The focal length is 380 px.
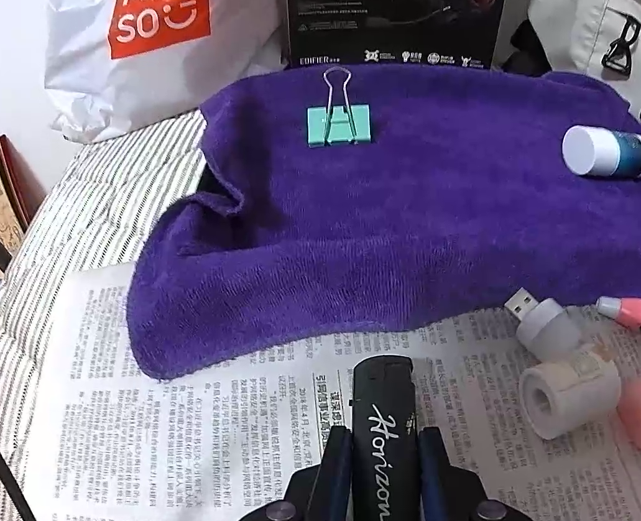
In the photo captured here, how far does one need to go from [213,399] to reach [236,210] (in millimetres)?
84

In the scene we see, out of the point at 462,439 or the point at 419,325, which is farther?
the point at 419,325

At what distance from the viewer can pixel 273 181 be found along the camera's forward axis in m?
0.23

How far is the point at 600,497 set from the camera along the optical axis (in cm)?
9.4

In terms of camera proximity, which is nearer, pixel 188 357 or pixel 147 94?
pixel 188 357

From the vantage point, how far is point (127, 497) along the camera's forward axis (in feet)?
0.38

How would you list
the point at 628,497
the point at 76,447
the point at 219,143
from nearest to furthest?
the point at 628,497 < the point at 76,447 < the point at 219,143

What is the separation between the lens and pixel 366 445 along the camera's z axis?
0.10 metres

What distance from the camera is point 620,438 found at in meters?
0.11

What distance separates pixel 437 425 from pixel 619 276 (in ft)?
0.38

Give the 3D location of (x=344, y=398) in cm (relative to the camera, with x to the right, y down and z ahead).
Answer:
(0.9, 5.3, 13.9)

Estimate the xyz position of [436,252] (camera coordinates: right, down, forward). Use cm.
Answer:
(4.3, -0.4, 13.8)

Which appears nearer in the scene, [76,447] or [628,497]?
[628,497]

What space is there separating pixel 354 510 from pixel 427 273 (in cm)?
8.9

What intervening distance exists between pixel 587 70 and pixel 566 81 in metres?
0.03

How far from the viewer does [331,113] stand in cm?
24.7

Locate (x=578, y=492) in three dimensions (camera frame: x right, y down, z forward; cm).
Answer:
(9.5, 8.3, 9.8)

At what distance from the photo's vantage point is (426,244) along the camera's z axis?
0.456 feet

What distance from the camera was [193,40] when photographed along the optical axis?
10.50 inches

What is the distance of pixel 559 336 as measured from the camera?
5.00 inches

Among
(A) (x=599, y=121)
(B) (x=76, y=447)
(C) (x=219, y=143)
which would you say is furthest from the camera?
(A) (x=599, y=121)

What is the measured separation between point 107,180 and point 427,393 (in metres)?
0.29

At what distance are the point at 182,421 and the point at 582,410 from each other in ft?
0.50
